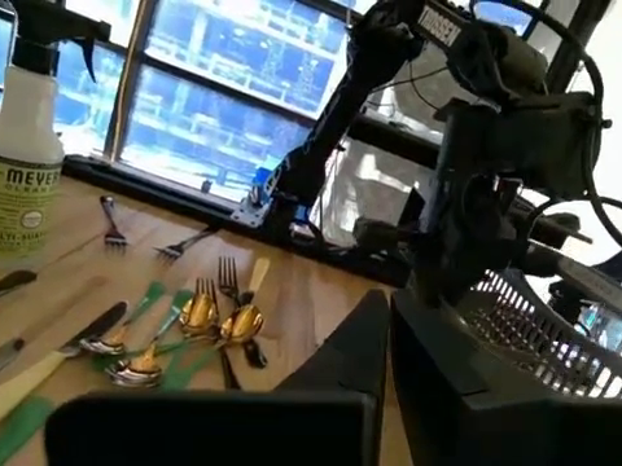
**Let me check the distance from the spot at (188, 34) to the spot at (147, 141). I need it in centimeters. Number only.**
89.4

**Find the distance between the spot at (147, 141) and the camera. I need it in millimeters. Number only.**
3469

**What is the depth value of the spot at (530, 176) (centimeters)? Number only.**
30.6

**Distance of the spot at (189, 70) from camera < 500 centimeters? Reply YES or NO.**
YES

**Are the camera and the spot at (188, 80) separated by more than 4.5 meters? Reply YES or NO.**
NO

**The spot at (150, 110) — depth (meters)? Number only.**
3.400

